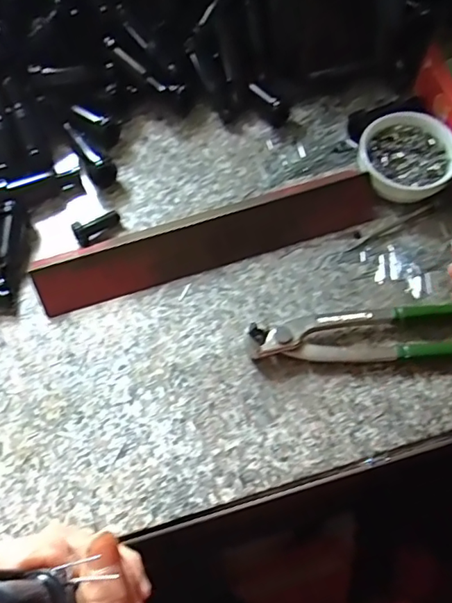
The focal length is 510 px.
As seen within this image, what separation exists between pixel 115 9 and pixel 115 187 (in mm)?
148

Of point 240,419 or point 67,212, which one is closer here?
point 240,419

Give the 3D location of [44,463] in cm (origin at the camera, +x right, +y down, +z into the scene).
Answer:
(-12.1, 10.8, 32.8)

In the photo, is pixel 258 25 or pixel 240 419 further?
pixel 258 25

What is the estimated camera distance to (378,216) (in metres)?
0.422

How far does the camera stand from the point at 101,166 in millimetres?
424

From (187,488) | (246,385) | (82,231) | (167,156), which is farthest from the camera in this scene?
(167,156)

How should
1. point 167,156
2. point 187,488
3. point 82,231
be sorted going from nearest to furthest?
point 187,488 → point 82,231 → point 167,156

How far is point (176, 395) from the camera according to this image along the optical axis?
35.1 centimetres

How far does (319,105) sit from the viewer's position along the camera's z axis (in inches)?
18.94

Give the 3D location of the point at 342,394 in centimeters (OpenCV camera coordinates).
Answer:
(8.0, 6.6, 35.1)

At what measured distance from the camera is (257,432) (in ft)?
1.109

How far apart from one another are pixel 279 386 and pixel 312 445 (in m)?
0.047

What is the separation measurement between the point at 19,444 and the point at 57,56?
0.312 meters

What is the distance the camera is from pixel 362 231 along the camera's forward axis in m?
0.415

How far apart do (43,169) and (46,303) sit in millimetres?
127

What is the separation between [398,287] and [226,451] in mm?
179

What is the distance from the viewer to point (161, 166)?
17.73 inches

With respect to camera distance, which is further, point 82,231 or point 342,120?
point 342,120

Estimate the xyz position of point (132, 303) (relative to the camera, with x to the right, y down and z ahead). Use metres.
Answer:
(-0.070, 0.004, 0.385)

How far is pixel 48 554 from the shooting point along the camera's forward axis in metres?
0.191

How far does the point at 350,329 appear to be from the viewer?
0.375 metres

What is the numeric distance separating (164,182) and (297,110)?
0.441 feet
